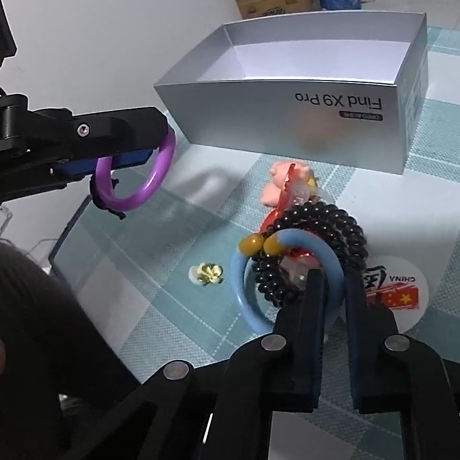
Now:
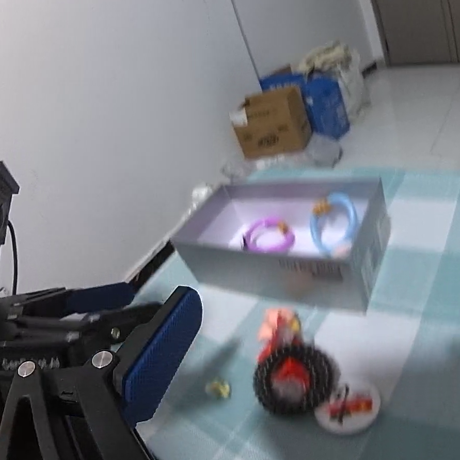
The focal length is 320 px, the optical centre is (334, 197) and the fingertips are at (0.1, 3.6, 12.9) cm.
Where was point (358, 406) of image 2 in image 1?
[398, 298]
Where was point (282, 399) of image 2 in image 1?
[291, 286]
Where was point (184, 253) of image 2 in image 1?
[169, 101]
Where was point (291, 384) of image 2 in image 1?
[307, 262]
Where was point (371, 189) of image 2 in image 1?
[415, 21]
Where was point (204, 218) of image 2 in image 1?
[197, 61]
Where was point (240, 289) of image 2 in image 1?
[238, 144]
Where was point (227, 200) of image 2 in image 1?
[226, 44]
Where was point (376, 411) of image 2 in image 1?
[423, 306]
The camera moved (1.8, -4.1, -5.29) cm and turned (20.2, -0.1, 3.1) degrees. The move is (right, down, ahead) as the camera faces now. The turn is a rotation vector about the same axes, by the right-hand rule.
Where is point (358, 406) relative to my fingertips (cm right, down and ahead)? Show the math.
In image 1: (398, 298)
Lens distortion: noticeable, but triangulation still works here
Corrected for the turn = (398, 298) rotated by (-20.2, 0.1, -3.1) degrees = (422, 440)
Shift in x = 422 - 358 = 64 px
Pixels from centre = 422 - 334 = 88 px
Depth = (focal length * move right - pixels from centre * move ahead) / shift = (320 * 1.8 - 88 * (-5.29)) / 64 = (576 - (-465.52)) / 64 = 1041.52 / 64 = 16.3 cm
Right of the camera ~ 1.4 cm
Down from the camera ~ 12.7 cm
Offset = (right, down, depth) - fingertips = (1.4, 12.7, 16.3) - (0.1, 3.6, 12.9) = (1.3, 9.1, 3.4) cm
Between the fingers? no
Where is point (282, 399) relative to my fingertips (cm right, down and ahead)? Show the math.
In image 1: (291, 286)
Lens distortion: too large to triangulate
Depth ~ 17.1 cm
Right of the camera ~ -3.4 cm
Down from the camera ~ 12.8 cm
Offset = (right, down, depth) - fingertips = (-3.4, 12.8, 17.1) - (0.1, 3.6, 12.9) = (-3.5, 9.2, 4.2) cm
Between the fingers? no
